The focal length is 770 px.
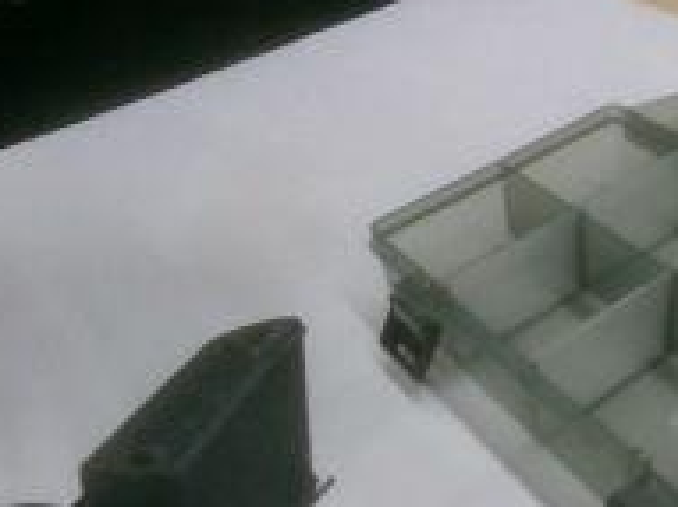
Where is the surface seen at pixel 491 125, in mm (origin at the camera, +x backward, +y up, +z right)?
(-421, 70, 84)

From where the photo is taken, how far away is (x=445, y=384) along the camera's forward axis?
284mm

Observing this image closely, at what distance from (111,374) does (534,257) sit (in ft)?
0.582

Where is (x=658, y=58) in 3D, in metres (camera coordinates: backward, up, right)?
(-0.442, 0.118, 0.190)

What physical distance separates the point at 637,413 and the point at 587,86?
0.242 metres

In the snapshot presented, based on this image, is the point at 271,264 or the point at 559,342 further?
the point at 271,264

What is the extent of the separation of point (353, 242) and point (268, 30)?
15.89 inches

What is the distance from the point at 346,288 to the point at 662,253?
13.7 centimetres

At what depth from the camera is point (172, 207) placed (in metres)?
0.425

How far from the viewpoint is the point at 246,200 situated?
1.365ft

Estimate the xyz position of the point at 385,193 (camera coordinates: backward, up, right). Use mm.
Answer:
(-394, 30, 25)

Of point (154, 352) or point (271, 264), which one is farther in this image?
point (271, 264)

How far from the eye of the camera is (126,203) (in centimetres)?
43.8

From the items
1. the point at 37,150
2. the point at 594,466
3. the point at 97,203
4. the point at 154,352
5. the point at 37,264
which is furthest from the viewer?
the point at 37,150

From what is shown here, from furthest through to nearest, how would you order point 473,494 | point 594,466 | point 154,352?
point 154,352
point 473,494
point 594,466

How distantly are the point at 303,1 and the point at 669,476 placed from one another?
606 millimetres

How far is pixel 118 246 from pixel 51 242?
0.038 metres

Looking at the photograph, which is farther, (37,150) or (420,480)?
(37,150)

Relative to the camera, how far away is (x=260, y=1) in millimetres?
706

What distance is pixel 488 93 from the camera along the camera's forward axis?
1.478 ft

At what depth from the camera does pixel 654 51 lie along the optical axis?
448 mm

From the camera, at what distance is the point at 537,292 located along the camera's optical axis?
28.9 cm

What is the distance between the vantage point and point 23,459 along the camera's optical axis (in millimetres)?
309
